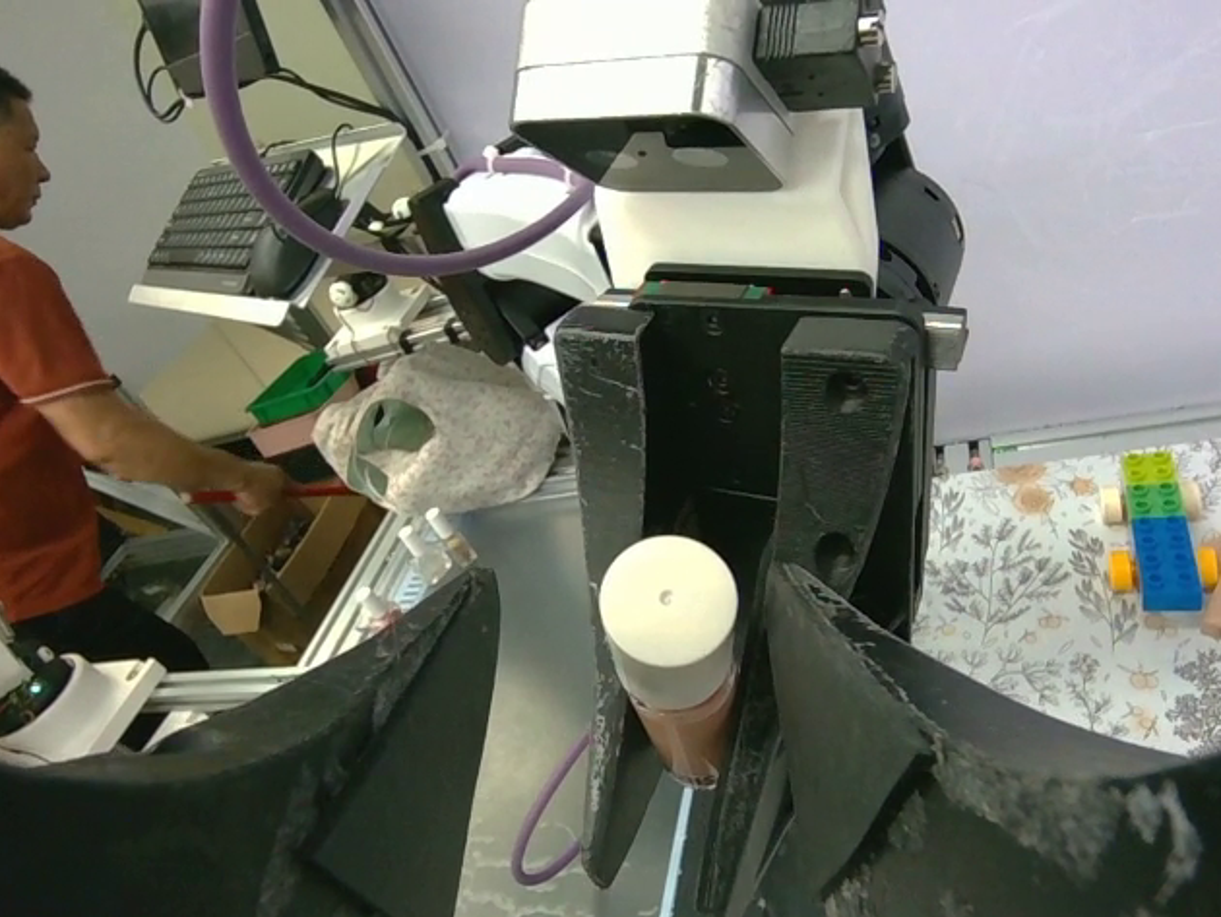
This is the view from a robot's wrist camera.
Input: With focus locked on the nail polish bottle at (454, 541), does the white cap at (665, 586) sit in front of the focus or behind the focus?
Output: in front of the focus
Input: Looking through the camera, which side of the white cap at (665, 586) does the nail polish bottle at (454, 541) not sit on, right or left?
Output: right
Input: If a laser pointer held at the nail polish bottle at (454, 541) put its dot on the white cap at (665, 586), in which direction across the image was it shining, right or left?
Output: right
